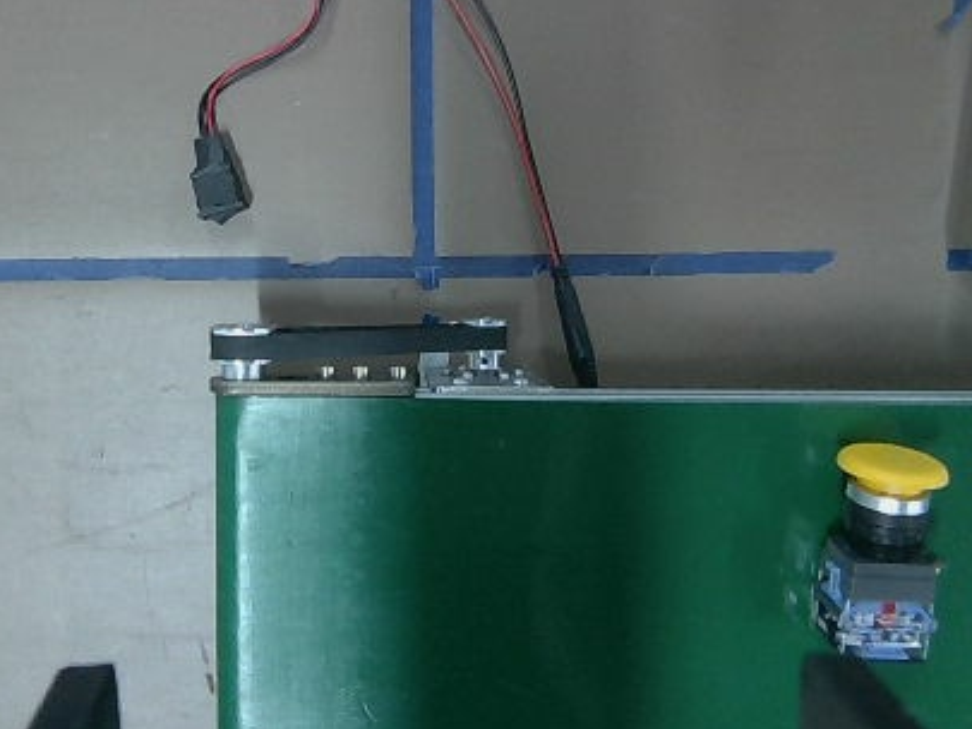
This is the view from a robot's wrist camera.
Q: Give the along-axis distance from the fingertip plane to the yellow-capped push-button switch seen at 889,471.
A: 26cm
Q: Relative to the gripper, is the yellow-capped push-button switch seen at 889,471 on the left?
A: no
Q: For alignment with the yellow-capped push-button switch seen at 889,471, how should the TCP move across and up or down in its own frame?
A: right 19cm, down 4cm
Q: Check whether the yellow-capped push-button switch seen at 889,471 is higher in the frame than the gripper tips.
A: yes
